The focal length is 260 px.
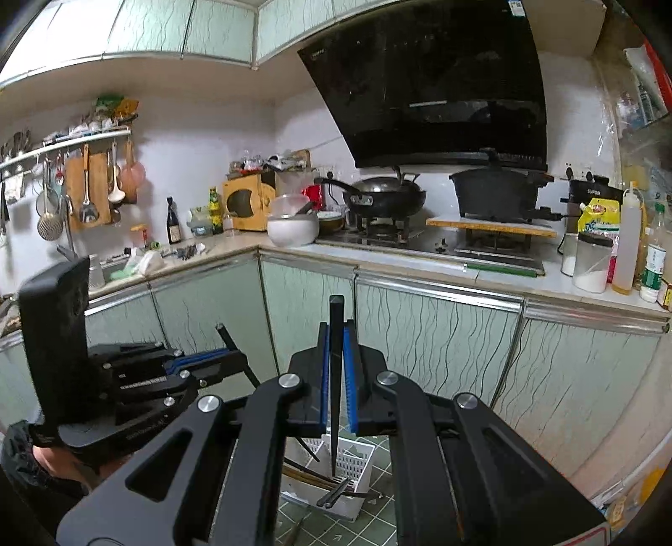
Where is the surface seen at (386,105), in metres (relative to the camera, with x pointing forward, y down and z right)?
(0.855, -0.640, 0.205)

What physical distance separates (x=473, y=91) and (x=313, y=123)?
97.0 centimetres

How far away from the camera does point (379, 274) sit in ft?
2.161

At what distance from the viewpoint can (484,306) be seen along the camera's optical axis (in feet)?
1.615

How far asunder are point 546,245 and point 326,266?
817 mm

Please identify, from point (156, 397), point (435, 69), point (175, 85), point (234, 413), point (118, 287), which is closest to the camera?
point (234, 413)

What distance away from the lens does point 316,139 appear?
4.489ft

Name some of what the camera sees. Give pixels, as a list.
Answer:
- wall rail [69, 143]
- gas stove [424, 237]

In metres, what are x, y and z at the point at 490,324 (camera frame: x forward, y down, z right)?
(0.488, 0.125, 0.347)

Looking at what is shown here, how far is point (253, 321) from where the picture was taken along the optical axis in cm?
101.0

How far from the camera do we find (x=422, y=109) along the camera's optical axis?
0.794 meters

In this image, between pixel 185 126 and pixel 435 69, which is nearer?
pixel 435 69

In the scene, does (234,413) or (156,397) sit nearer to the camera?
(234,413)

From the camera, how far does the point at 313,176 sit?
1298 millimetres

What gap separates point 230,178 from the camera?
129.9 centimetres

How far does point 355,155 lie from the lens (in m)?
1.152

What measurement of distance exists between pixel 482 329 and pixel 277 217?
27.58 inches

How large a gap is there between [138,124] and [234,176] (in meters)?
0.646
